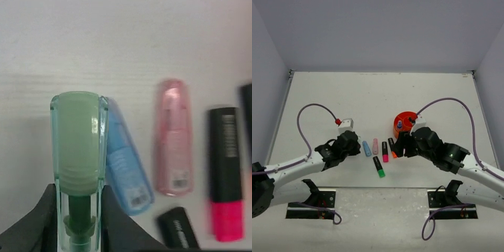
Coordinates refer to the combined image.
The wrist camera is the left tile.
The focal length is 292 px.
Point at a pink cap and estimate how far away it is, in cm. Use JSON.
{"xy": [227, 222], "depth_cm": 22.5}
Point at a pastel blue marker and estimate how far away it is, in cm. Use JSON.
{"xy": [124, 167], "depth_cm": 19.9}
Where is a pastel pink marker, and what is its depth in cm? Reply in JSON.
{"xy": [173, 137], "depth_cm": 20.9}
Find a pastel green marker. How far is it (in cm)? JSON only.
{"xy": [77, 142], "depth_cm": 13.5}
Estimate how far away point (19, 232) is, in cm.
8.9
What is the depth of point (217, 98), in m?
0.230
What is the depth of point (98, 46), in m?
0.199
